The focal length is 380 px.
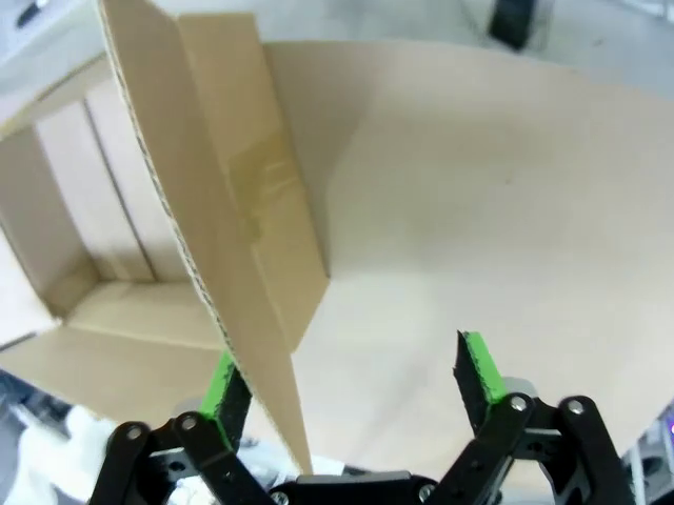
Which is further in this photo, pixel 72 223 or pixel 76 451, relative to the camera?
pixel 76 451

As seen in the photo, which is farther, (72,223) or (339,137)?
(72,223)

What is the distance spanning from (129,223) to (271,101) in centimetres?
24.0

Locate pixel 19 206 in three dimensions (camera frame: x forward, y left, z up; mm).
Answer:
(360, 398, 68)

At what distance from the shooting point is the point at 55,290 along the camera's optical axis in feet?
1.350

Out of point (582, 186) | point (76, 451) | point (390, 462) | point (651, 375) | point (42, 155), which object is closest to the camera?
point (582, 186)

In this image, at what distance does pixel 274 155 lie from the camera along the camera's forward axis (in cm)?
27.0

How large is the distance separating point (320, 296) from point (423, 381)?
0.533ft

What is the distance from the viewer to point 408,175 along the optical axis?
290mm

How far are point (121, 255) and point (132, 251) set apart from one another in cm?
2.6

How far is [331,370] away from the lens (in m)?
0.443

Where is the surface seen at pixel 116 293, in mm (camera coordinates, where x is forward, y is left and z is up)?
(434, 280, -41)

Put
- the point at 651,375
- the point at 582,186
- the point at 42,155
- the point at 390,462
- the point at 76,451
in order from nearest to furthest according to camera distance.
the point at 582,186, the point at 651,375, the point at 42,155, the point at 390,462, the point at 76,451

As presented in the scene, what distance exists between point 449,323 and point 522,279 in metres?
0.084

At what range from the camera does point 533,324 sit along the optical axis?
325 millimetres

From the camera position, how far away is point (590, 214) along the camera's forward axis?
255mm

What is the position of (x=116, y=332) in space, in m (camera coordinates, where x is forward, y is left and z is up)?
(0.340, 0.223, -0.073)

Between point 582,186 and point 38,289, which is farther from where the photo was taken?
point 38,289

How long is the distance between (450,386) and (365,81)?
324mm

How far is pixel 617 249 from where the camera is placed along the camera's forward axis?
0.260 meters

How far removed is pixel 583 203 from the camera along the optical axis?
9.96 inches

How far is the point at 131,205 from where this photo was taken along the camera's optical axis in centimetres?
38.3

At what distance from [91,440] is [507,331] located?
866 mm
